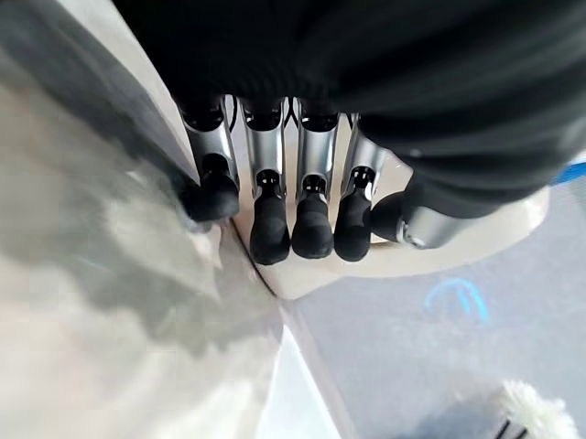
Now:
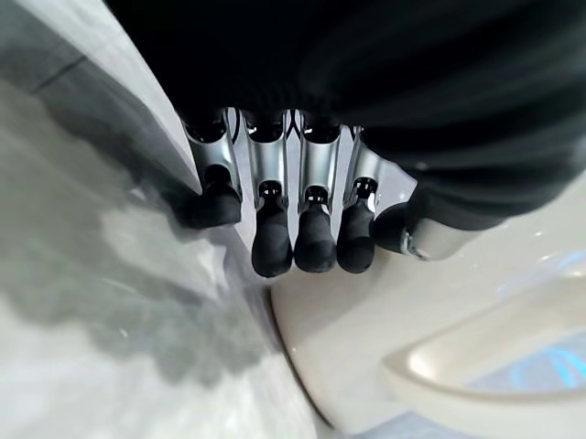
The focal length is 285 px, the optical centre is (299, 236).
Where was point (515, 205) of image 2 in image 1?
on the gripper
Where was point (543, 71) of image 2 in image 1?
on the gripper
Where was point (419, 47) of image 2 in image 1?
on the gripper
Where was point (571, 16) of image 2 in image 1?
on the gripper
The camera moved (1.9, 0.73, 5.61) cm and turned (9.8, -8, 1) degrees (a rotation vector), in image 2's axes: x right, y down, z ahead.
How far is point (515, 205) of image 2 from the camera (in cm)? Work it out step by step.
Same point in image 1: it moves with the camera, so can't triangulate
Depth by eye ≈ 7.0 cm
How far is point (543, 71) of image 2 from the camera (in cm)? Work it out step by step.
Same point in image 1: it moves with the camera, so can't triangulate
Depth by eye ≈ 4.6 cm
